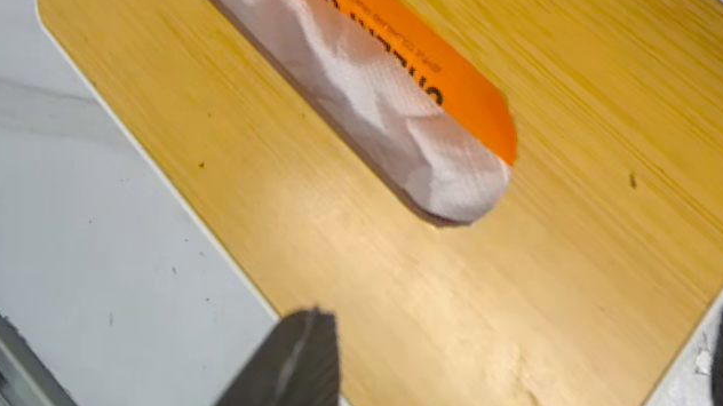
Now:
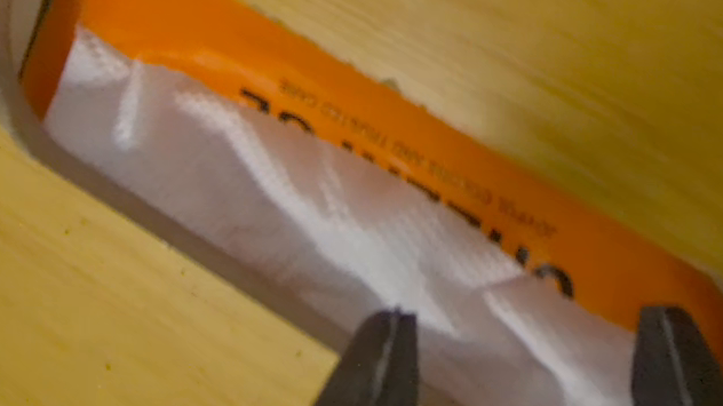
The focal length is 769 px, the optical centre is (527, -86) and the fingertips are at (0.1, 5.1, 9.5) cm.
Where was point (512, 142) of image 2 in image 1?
[425, 11]
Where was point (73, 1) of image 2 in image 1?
out of view
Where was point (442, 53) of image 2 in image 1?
out of view
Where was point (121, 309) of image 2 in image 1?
[219, 85]
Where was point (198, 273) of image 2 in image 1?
[267, 67]
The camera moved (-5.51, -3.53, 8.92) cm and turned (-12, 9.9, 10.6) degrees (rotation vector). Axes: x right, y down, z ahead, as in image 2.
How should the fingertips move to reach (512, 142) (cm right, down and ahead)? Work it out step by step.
In image 1: (425, 11)
Lens distortion: small
With the camera's turn undone = (425, 11) rotated by (12, -9.9, -10.6) degrees = (292, -119)
Parallax in y = -119 - 142 = -261 px
Pixels from centre = -119 - (-86) = -33 px
Depth = (focal length * move down - pixels from centre * move ahead) / parallax = (769 * (-3.53) - (-33) * 8.92) / (-261) = (-2714.57 - (-294.36)) / (-261) = -2420.21 / (-261) = 9.3 cm
Right of the camera ≈ -0.2 cm
Down from the camera ≈ 2.6 cm
Offset = (right, down, depth) - fingertips = (-0.2, 2.6, 9.3) - (0.1, 5.1, 9.5) = (-0.3, -2.5, -0.2) cm
Is that point where the fingertips would close? no
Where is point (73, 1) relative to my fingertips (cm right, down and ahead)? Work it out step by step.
In image 1: out of view, so can't triangulate
Depth by eye ≈ 11.0 cm
Right of the camera = (x - centre x) * depth / focal length = (73 - 527) * 11.0 / 769 = -6.5 cm
Down from the camera = (y - centre y) * depth / focal length = (1 - (-86)) * 11.0 / 769 = 1.2 cm
Offset = (right, down, depth) - fingertips = (-6.5, 1.2, 11.0) - (0.1, 5.1, 9.5) = (-6.6, -3.9, 1.5) cm
Is that point where the fingertips would close? no
